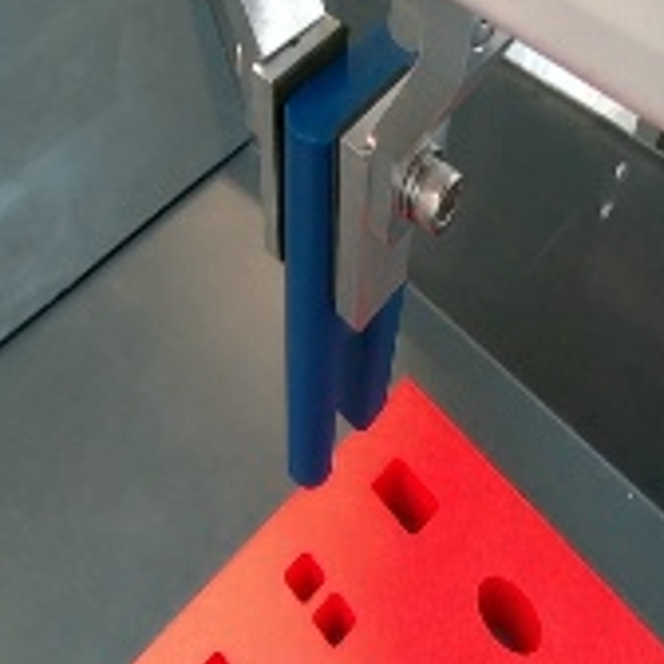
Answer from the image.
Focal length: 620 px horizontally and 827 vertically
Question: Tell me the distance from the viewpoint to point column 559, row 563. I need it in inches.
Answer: 13.5 inches, roughly.

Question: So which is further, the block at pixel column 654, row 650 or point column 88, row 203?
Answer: The farther one is point column 88, row 203.

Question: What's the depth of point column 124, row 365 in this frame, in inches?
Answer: Maybe 18.9 inches.

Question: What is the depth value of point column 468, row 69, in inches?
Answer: Estimated at 4.0 inches.

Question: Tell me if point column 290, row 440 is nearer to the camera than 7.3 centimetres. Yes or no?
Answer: No

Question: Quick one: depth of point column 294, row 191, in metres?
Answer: Approximately 0.125 metres.

